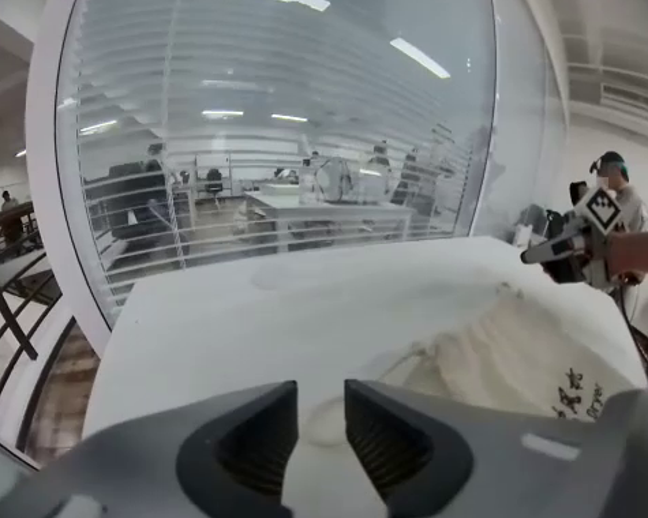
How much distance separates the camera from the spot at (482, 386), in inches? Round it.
5 in
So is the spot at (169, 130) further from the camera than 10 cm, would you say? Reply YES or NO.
YES
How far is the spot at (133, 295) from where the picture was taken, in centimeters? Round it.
22 cm
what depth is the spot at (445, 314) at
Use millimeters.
232 mm
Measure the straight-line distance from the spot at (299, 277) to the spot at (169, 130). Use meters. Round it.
0.32 m
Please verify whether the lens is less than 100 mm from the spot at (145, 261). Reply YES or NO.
NO
